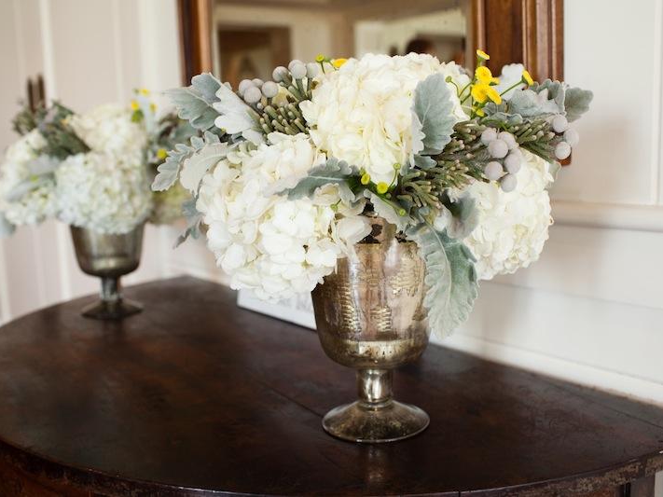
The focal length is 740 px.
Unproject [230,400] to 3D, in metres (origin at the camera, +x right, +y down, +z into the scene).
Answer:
(-0.16, 0.24, 1.19)

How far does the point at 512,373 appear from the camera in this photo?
4.16 ft

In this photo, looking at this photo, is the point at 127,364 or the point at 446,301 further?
the point at 127,364

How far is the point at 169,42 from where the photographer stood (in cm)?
221

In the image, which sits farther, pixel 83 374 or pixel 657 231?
pixel 83 374

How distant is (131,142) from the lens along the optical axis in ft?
5.45

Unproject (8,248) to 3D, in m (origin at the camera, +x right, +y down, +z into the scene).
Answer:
(-1.67, 0.00, 3.84)

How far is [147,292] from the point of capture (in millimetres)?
2049

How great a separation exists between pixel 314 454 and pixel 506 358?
19.8 inches

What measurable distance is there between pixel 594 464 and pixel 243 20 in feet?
4.58

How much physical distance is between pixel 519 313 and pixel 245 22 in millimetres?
1042

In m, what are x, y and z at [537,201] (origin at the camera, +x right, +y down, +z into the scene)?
(0.25, -0.06, 0.89)

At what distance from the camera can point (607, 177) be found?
1.15 meters

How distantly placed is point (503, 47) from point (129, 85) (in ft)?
5.03

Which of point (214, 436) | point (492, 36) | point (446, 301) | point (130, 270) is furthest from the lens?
point (130, 270)

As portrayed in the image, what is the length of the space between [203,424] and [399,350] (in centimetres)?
32

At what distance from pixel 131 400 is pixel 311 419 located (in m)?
0.32

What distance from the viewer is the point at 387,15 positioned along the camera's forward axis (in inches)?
58.1

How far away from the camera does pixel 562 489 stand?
0.88 metres

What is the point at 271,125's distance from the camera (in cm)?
89

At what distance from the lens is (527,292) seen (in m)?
1.30

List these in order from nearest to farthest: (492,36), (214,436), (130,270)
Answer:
(214,436), (492,36), (130,270)
